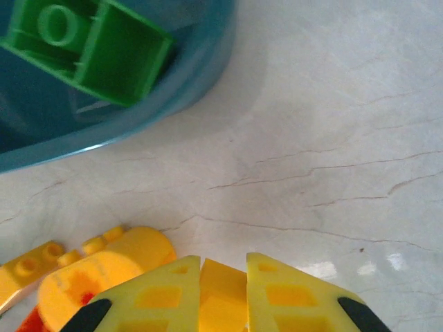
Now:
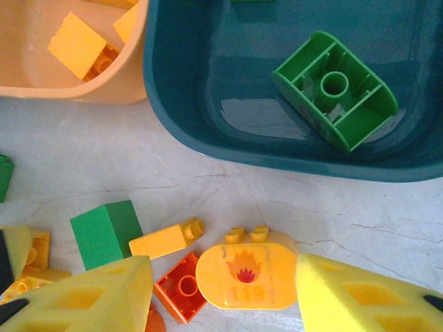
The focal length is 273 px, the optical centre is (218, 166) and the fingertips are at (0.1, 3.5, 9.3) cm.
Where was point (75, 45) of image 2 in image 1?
out of view
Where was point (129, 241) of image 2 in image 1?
out of view
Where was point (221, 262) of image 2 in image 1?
[59, 293]
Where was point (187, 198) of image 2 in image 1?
[36, 223]
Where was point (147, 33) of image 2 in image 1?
out of view
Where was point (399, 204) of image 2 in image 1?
[251, 145]
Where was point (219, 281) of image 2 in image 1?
[65, 315]
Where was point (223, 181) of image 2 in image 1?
[62, 190]
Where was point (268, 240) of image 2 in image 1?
[103, 248]
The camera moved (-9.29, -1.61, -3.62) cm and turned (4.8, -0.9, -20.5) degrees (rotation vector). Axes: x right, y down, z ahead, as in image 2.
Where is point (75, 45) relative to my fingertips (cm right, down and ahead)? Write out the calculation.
In image 1: out of view, so can't triangulate
Estimated depth: about 18.5 cm
Right of the camera: about -9.8 cm
Down from the camera: about -8.4 cm
From the fingertips = (right, down, depth) - fingertips = (-9.8, -8.4, 18.5) - (0.1, 3.5, 9.3) = (-9.9, -11.9, 9.2) cm
If I closed now, would that point be between the fingertips? no
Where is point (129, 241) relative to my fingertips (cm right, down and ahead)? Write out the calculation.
In image 1: out of view, so can't triangulate
Estimated depth: about 19.1 cm
Right of the camera = (x - centre x) * depth / focal length = (129 - 218) * 19.1 / 273 = -6.2 cm
Down from the camera = (y - centre y) * depth / focal length = (241 - 166) * 19.1 / 273 = 5.2 cm
From the fingertips = (right, down, depth) - fingertips = (-6.2, 5.2, 19.1) - (0.1, 3.5, 9.3) = (-6.3, 1.7, 9.8) cm
If I closed now, would that point be between the fingertips? no
